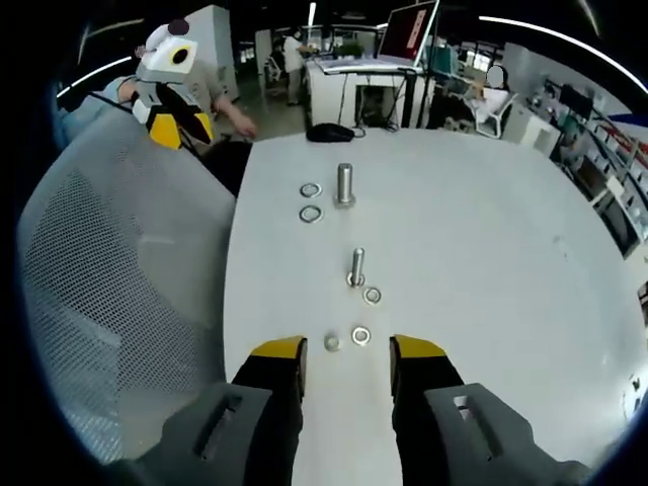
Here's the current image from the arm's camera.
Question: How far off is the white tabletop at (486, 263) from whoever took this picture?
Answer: 25.1 centimetres

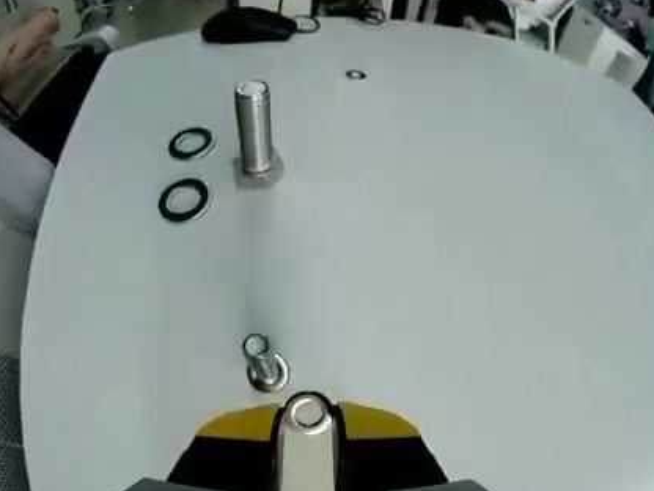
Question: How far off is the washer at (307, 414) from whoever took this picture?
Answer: 11.4 centimetres

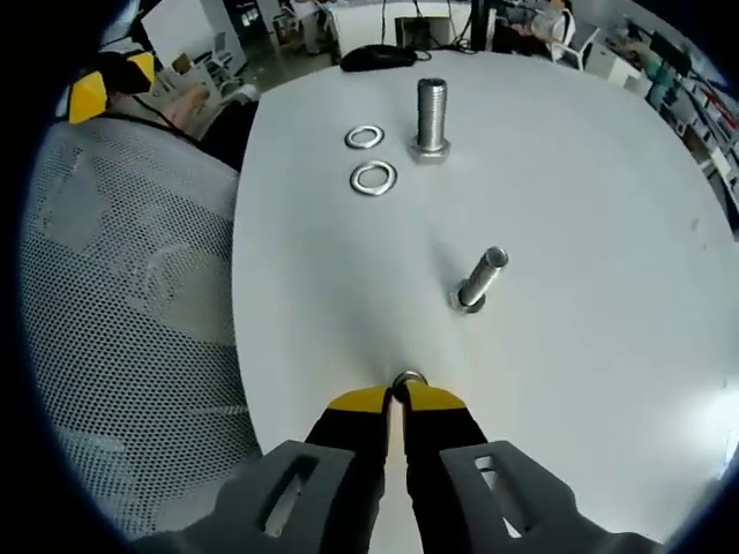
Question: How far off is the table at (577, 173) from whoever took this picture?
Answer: 16.5 centimetres

